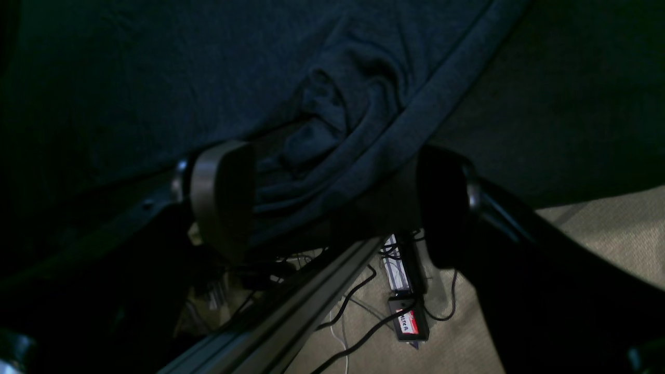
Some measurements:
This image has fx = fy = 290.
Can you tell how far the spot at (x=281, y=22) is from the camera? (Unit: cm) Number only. 20.4
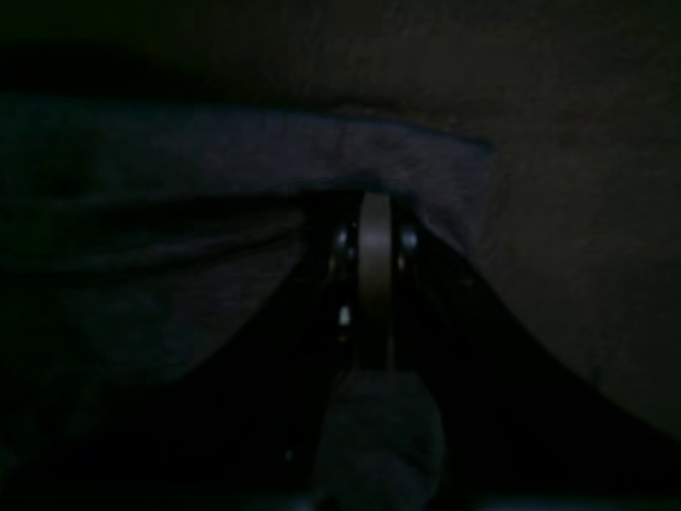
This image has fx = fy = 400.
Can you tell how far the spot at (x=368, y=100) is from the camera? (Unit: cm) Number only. 13.7
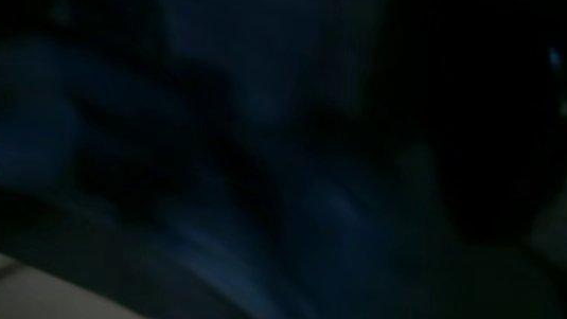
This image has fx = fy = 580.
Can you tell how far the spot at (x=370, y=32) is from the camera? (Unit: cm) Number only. 11.3
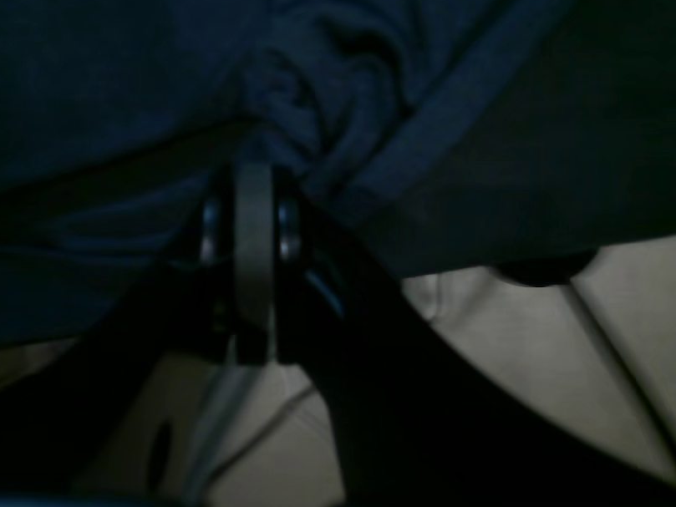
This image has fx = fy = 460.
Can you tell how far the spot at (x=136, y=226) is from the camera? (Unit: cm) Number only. 22.8
